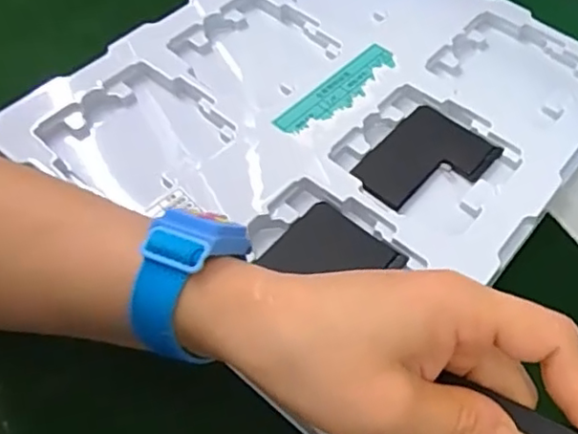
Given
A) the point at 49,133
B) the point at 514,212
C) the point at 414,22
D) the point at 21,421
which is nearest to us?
the point at 21,421

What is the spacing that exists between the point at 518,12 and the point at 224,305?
33.5 cm

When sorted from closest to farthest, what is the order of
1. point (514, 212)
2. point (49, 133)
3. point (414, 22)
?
point (514, 212), point (49, 133), point (414, 22)

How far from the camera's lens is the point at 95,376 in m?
0.30

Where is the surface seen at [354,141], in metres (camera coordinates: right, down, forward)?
(0.040, -0.046, 0.365)

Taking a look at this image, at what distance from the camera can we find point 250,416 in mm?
284

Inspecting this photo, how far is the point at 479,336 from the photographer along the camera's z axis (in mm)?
199

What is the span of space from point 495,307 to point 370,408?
52 millimetres

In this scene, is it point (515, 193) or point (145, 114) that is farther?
point (145, 114)

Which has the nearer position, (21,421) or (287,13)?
(21,421)

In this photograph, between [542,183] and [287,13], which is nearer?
[542,183]

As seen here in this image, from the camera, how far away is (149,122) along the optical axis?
1.290ft

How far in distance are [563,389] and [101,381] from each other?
0.682ft

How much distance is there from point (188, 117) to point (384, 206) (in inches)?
5.55

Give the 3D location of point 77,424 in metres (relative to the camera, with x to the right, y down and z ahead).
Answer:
(-0.094, 0.093, 0.287)

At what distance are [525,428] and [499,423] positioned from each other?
1.0cm

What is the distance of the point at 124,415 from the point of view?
29.0 cm

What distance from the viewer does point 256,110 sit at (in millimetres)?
378

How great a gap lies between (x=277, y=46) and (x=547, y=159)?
19.6 centimetres

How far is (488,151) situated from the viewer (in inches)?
14.21

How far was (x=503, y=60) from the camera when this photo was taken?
1.357ft

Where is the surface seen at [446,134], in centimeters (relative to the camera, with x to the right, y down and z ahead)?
(9.9, -5.2, 36.9)

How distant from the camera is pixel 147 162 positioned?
15.54 inches
